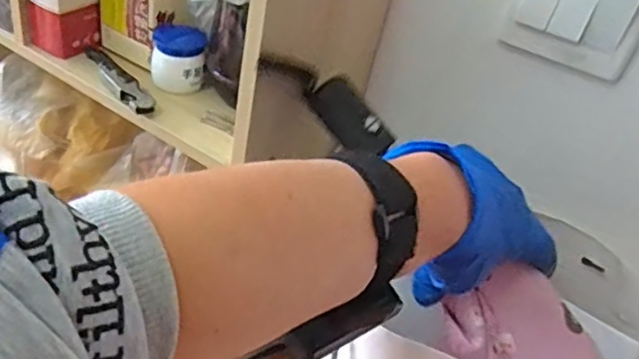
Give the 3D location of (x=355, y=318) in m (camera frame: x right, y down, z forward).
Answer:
(0.016, 0.066, 0.299)

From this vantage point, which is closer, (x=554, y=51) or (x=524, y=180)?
(x=554, y=51)

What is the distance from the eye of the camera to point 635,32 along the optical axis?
439 millimetres

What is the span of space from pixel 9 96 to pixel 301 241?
1.651 feet

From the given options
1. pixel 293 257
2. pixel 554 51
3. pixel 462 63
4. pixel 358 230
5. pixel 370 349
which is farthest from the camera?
pixel 462 63

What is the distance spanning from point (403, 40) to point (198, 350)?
38.5 centimetres

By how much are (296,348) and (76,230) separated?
0.161 meters

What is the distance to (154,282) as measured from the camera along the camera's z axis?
7.10 inches

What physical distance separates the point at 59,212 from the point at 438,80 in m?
0.416

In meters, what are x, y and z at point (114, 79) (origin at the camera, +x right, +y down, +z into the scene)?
(-0.168, -0.083, 0.498)

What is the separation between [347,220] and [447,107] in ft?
1.006

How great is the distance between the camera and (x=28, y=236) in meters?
0.157

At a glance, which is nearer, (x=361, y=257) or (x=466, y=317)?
(x=361, y=257)

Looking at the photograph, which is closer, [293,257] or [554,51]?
[293,257]

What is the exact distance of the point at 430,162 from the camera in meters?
0.327

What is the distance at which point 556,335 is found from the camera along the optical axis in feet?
1.432

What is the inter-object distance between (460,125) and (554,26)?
10.4cm

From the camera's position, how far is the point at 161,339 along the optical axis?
18.4 cm

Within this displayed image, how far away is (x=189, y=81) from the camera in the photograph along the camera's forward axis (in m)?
0.517

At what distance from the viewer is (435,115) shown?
54.0 cm

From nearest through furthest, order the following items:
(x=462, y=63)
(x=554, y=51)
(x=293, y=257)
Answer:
(x=293, y=257)
(x=554, y=51)
(x=462, y=63)

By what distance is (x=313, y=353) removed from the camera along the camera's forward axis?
0.294 meters

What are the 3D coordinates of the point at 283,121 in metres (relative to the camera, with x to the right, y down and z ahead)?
(-0.026, -0.039, 0.434)
